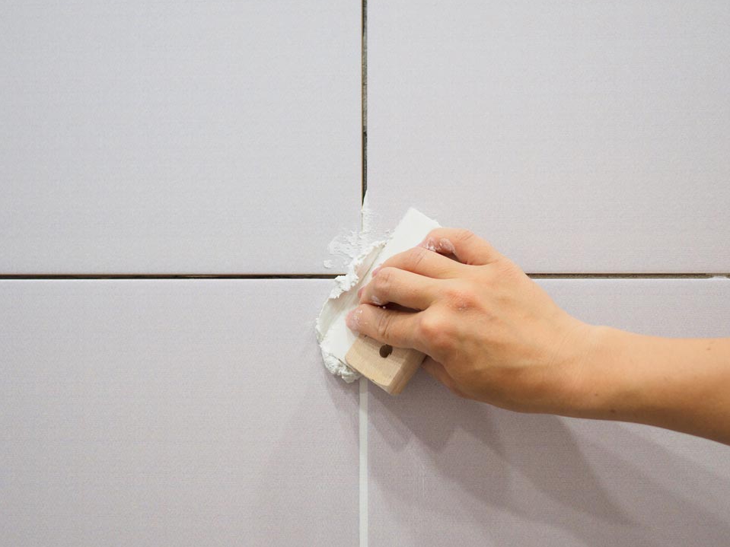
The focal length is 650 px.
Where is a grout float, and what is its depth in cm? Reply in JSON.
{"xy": [357, 279], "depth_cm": 41.2}
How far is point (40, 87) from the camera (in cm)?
43.5
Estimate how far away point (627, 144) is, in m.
0.422
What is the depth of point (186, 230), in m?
0.429
